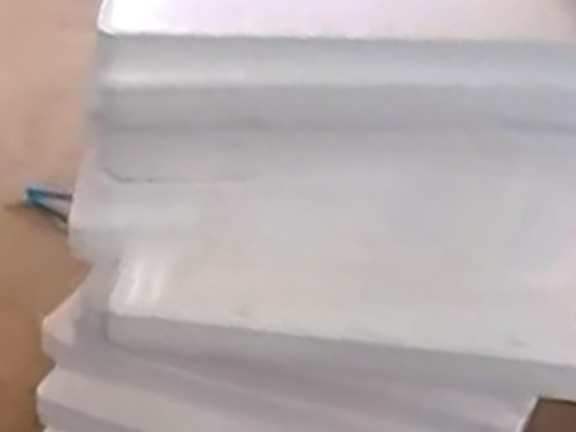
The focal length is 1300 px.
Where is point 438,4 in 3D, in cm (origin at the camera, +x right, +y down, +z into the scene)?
(11.8, -16.7, 101.4)

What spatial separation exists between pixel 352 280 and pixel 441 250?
65 millimetres

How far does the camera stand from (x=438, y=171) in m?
0.852

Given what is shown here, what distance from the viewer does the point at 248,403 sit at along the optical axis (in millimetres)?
969

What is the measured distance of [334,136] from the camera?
0.834 meters

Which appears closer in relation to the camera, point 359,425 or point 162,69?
point 162,69

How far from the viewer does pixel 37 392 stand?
106.0 centimetres

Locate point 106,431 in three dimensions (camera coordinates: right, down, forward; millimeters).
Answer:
(-143, 169, 1029)

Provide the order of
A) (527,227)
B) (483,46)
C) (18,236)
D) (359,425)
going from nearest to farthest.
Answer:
(483,46) < (527,227) < (359,425) < (18,236)

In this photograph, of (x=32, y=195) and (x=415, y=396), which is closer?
(x=415, y=396)

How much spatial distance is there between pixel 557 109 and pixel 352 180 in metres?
0.139

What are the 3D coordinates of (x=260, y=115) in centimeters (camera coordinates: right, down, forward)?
(-1.7, -6.4, 81.9)

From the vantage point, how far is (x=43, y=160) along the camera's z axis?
1759mm

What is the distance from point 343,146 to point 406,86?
2.33 inches

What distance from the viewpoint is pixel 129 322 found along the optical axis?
2.725ft

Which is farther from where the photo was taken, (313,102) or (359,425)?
(359,425)

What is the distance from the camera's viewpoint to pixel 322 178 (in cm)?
84.9

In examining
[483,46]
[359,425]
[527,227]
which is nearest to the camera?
[483,46]

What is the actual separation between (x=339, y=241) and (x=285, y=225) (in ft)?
0.126

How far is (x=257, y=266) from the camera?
88.4 centimetres

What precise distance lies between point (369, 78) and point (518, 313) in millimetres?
206

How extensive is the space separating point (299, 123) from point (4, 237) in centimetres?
66.0

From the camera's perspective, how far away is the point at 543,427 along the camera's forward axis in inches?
44.42
